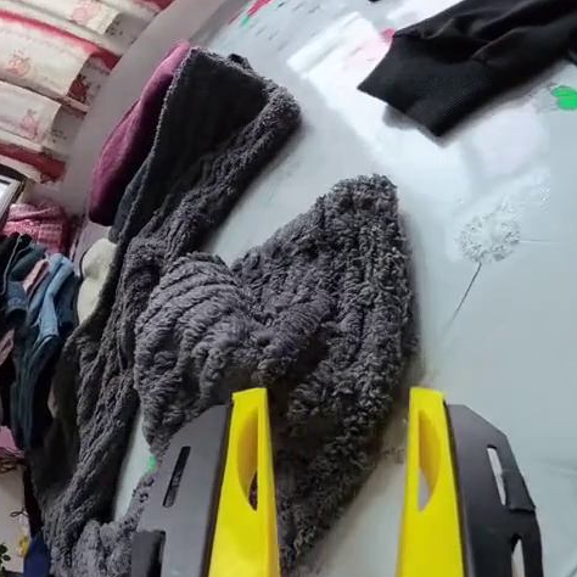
In camera coordinates, the surface at (231, 575) has a depth of 5.1 centimeters.
The camera sees the surface at (251, 545) at a depth of 5.7 centimeters.
Along the camera's viewing axis, the surface at (442, 241) is 19.8 centimeters out.
